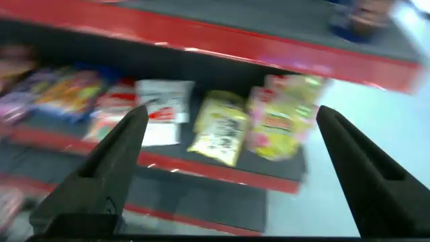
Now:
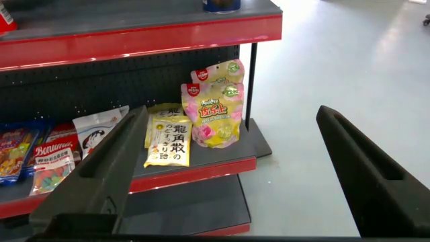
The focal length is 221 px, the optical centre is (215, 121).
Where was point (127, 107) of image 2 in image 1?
[193, 82]
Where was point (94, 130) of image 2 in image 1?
[155, 96]
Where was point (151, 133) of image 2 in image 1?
[205, 118]
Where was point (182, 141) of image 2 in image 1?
[232, 138]
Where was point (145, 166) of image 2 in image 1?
[188, 150]
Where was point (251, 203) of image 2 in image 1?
[270, 213]
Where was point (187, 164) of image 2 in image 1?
[232, 164]
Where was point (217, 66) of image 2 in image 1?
[297, 78]
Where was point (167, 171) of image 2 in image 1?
[210, 163]
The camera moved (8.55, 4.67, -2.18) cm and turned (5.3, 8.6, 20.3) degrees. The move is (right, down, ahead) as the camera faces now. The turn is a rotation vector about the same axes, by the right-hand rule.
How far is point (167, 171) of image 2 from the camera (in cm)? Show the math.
In image 1: (210, 163)
Lens distortion: small
With the camera's turn undone = (210, 163) rotated by (-5.3, -8.6, -20.3) degrees = (196, 190)
Shift in x = 196 − 167 = 29 px
Pixels from centre = 196 − 215 = -19 px
Depth = (focal length × move right − pixels from centre × move ahead) ÷ shift = (221 × 8.55 − (-19) × (-2.18)) ÷ 29 = (1889.55 − 41.42) ÷ 29 = 1848.13 ÷ 29 = 63.7 cm
